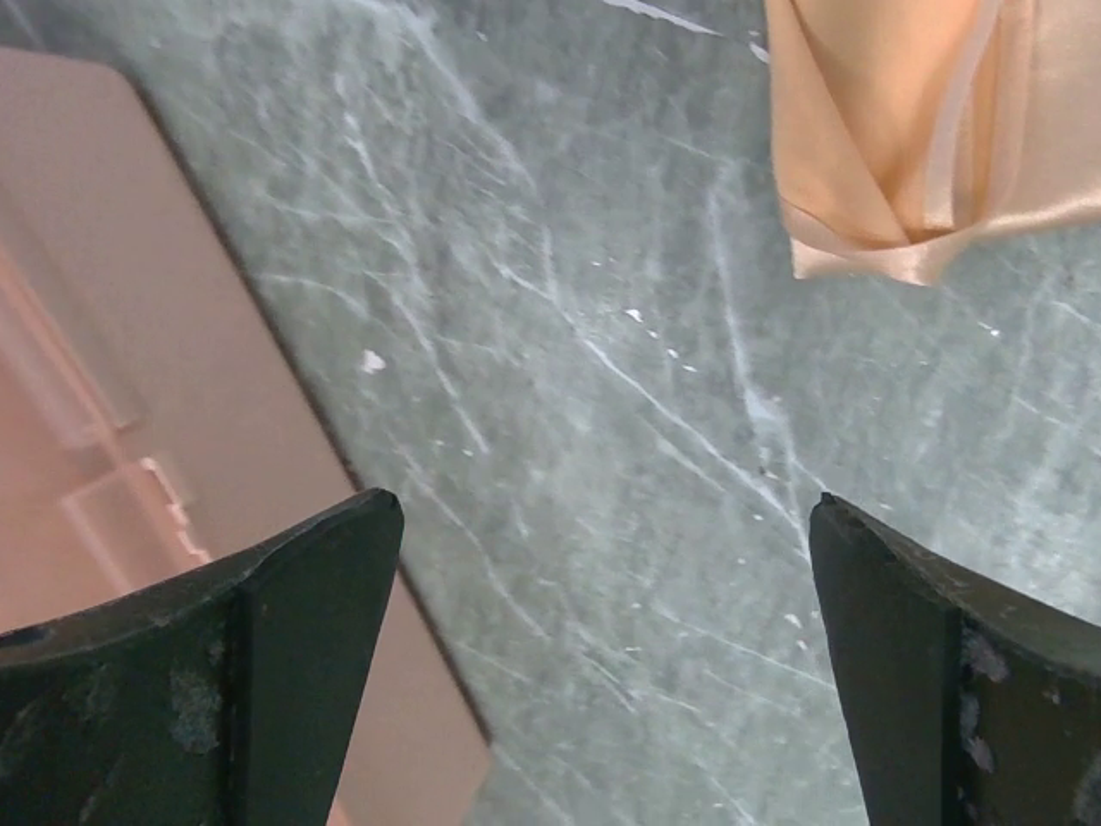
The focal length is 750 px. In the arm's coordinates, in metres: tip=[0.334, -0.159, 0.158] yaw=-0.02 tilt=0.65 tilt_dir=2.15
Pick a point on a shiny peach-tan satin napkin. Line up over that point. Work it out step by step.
Shiny peach-tan satin napkin: pixel (984, 119)
Spot straight below the gripper: (771, 340)
Gap right in the picture ≈ 0.060 m
Gap up in the picture ≈ 0.075 m
Picture right, in the arm's axes = (cos(yaw), sin(yaw)) = (cos(-0.02), sin(-0.02)) = (1.000, -0.020)
Picture up, in the arm's axes = (-sin(yaw), cos(yaw)) = (0.020, 1.000)
Move = gap right × picture right + gap up × picture up = 0.060 × (1.000, -0.020) + 0.075 × (0.020, 1.000) = (0.061, 0.074) m
Target = tip + move = (0.334, -0.159) + (0.061, 0.074) = (0.395, -0.085) m
Distance to move = √(0.061² + 0.074²) = 0.096 m
Lined up already (within 0.02 m)? 0.096 ≥ 0.02, so no
